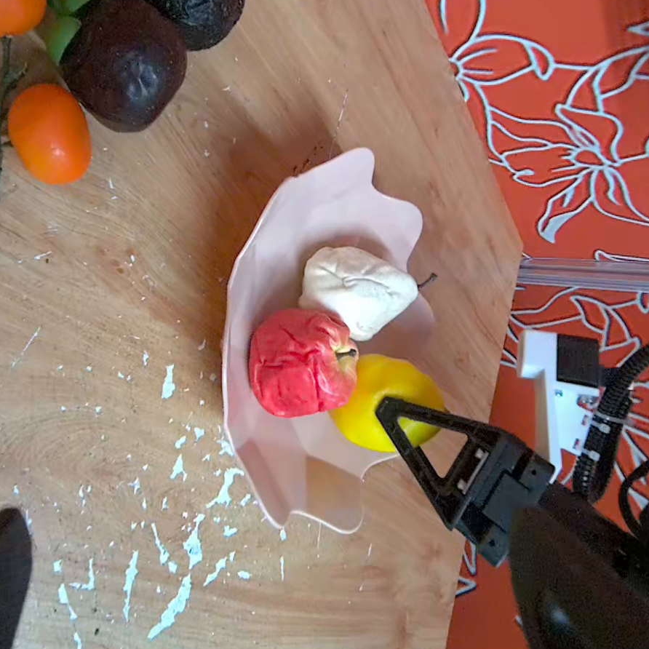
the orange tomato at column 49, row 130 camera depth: 214 mm.
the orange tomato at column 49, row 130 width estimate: 32 mm.
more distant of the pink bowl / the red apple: The pink bowl.
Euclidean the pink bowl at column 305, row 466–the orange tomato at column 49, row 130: 279 mm.
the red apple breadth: 73 mm.
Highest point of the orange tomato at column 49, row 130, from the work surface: 38 mm.
